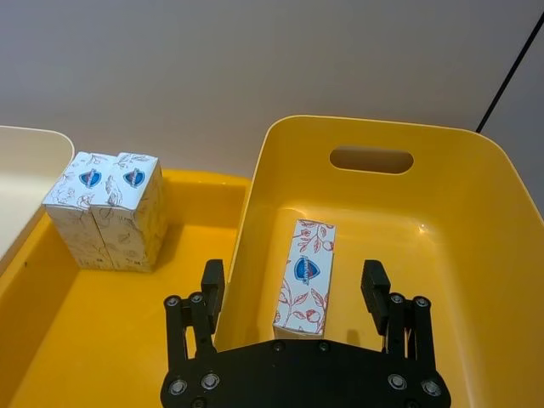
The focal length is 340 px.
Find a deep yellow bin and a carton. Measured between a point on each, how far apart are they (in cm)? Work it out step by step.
Deep yellow bin: at (476, 255), depth: about 29.3 cm
Carton: at (308, 255), depth: about 26.9 cm
Gap across the image: about 15.2 cm
Depth gap = 29.3 - 26.9 = 2.4 cm
Total distance = sqrt(gap across the image^2 + depth gap^2) = sqrt(15.2^2 + 2.4^2) = 15.4 cm
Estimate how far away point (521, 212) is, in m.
0.246
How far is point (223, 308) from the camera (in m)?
0.175
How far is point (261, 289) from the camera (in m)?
0.312
